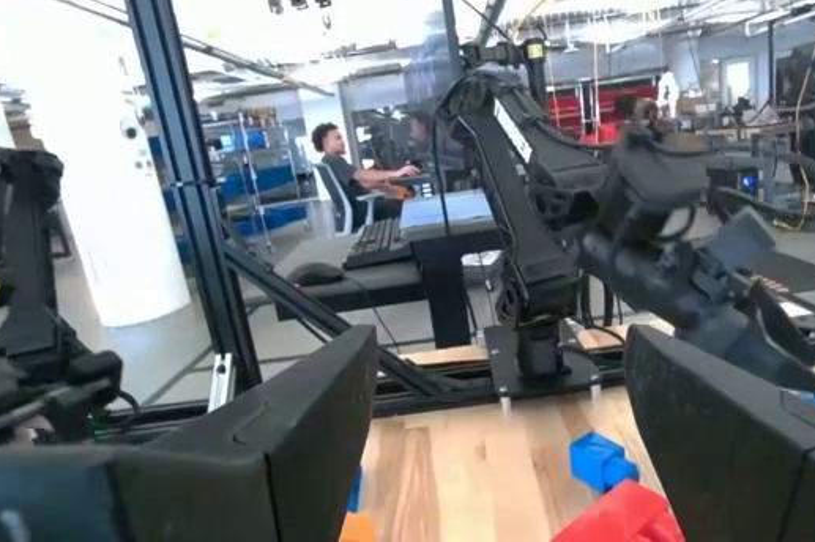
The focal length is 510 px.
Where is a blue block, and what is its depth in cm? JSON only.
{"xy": [599, 465], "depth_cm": 44.1}
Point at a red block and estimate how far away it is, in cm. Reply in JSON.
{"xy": [628, 517], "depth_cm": 36.9}
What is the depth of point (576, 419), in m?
0.557
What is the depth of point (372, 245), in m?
1.188
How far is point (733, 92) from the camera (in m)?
4.364
